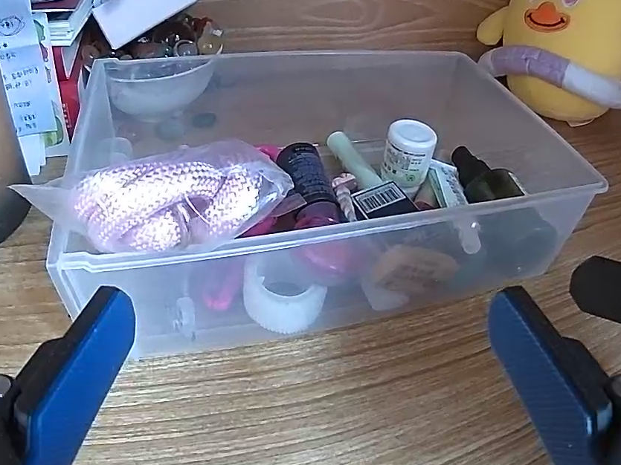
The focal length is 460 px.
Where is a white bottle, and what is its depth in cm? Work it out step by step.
Location: (410, 154)
Edges: (383, 149), (430, 163)
Size in pixels = √((430 - 383)² + (163 - 149)²) = 49 px
True size ≈ 2.8 cm
Depth = focal length · true size / size in pixels = 460 · 2.8 / 49 = 26.3 cm
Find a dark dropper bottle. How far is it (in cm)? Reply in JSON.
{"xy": [484, 180], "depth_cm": 25.8}
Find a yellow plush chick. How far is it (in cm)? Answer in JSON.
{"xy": [573, 42], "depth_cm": 33.8}
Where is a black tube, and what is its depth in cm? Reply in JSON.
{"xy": [309, 172], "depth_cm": 25.0}
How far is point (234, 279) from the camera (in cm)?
16.1
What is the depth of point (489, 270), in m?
0.220
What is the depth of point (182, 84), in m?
0.273
